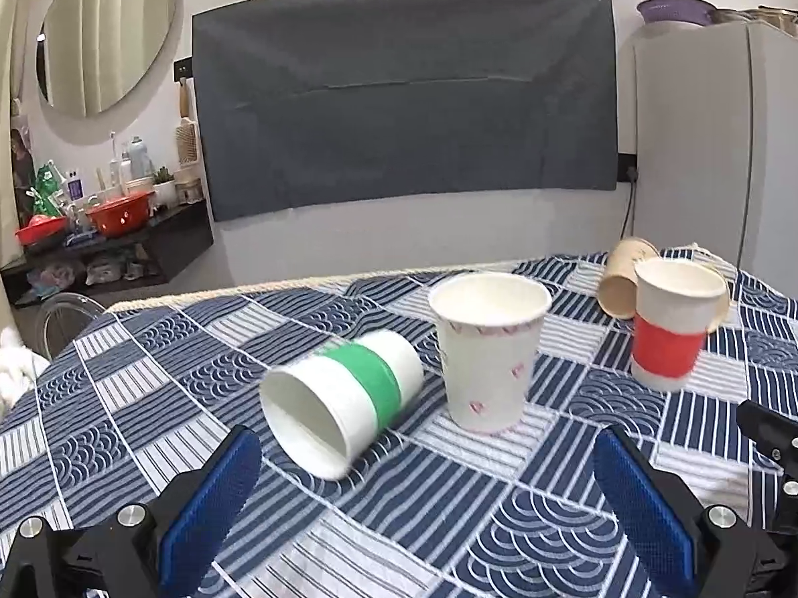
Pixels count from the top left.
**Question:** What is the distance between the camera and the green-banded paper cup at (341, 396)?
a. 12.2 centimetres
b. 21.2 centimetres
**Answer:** b.

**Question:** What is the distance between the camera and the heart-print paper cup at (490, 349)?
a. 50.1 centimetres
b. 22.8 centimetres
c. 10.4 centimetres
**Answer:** b.

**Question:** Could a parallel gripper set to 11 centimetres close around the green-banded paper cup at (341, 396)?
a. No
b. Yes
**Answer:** b.

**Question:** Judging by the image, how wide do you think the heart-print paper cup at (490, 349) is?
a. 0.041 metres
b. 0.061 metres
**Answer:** b.

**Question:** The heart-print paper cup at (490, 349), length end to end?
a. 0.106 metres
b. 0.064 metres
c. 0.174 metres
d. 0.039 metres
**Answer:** a.

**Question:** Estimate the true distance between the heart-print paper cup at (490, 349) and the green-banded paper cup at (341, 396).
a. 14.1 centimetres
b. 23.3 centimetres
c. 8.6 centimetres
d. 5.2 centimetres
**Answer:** c.

